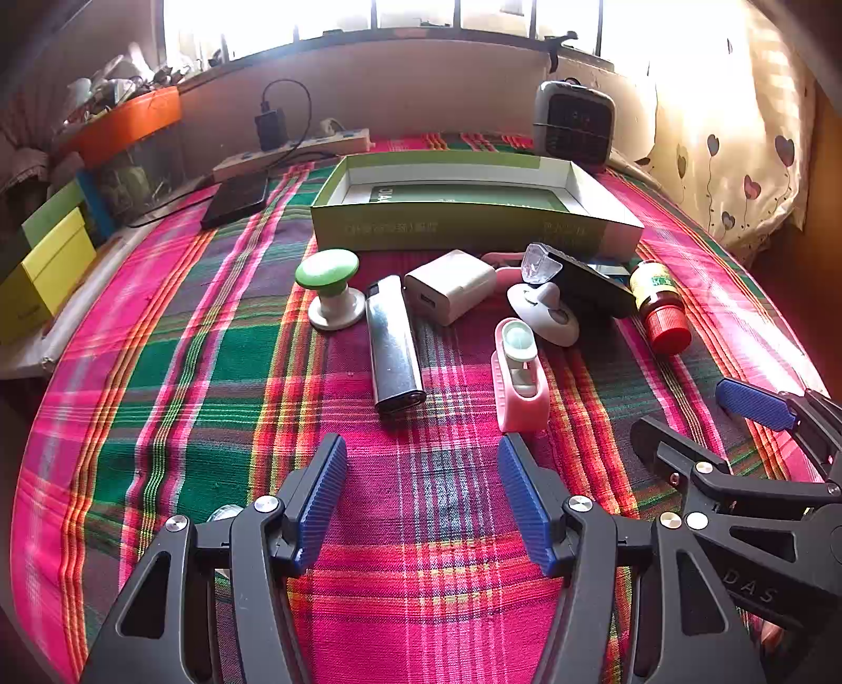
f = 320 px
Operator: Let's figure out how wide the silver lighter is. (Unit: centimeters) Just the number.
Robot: 2.0
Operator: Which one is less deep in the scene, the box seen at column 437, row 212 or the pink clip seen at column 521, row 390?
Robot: pink clip
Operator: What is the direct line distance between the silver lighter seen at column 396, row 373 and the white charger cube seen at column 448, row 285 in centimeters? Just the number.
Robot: 5.3
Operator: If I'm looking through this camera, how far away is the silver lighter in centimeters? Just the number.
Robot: 13.6
